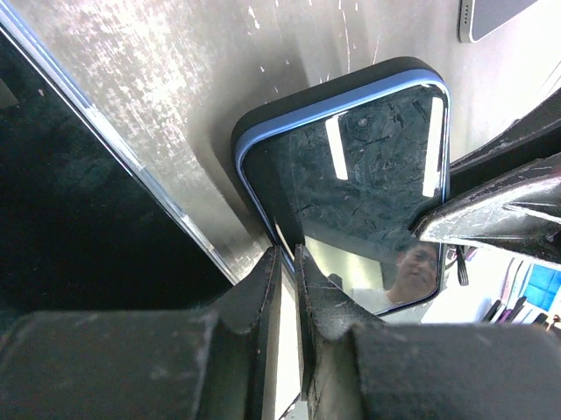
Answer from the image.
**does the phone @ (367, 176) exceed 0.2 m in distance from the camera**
no

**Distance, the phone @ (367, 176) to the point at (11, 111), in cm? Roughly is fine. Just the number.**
11

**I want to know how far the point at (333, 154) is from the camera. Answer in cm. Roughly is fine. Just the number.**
12

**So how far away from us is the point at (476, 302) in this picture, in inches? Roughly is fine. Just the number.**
22

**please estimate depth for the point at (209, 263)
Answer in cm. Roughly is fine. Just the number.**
12

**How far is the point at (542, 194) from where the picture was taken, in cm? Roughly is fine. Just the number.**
14

